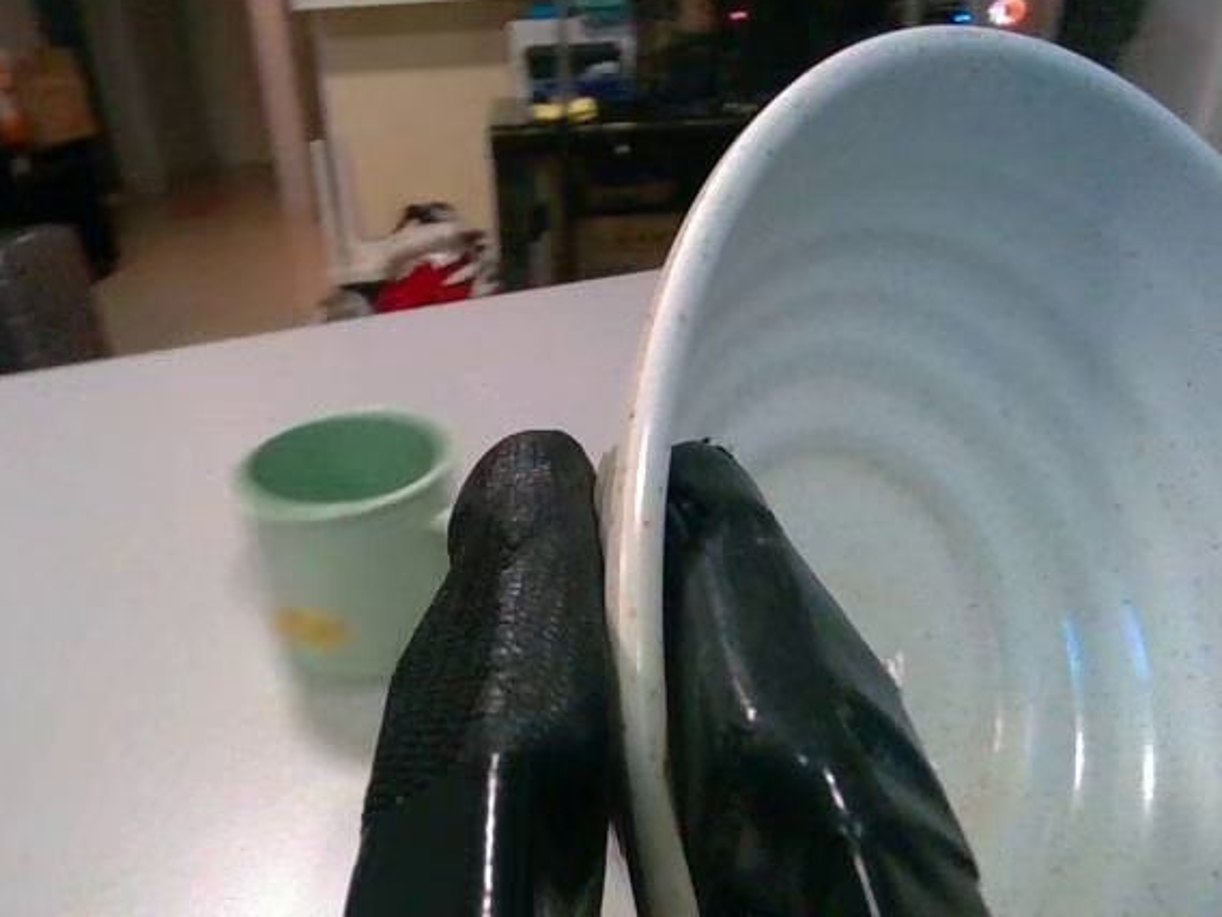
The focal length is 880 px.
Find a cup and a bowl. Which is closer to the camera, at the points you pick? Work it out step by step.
Cup: at (345, 532), depth: about 29.6 cm
Bowl: at (964, 489), depth: about 14.5 cm
Compare the depths: 14.5 < 29.6
Closer to the camera: bowl
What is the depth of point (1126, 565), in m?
0.143
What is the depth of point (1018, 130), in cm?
12.0
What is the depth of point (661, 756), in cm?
6.2
